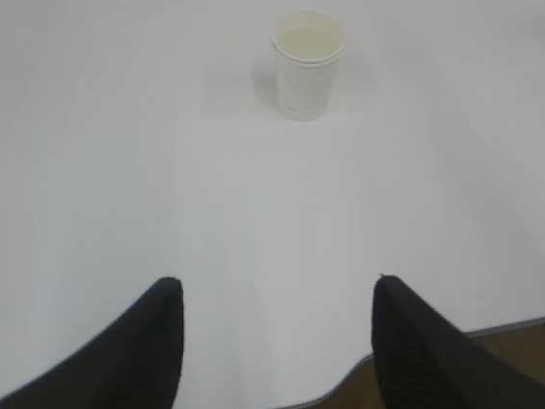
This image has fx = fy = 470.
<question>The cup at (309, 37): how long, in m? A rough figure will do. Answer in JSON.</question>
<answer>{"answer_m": 0.10}</answer>
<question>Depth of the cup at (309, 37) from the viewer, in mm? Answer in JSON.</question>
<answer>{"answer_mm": 433}</answer>
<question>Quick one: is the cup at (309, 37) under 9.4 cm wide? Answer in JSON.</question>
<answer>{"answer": true}</answer>
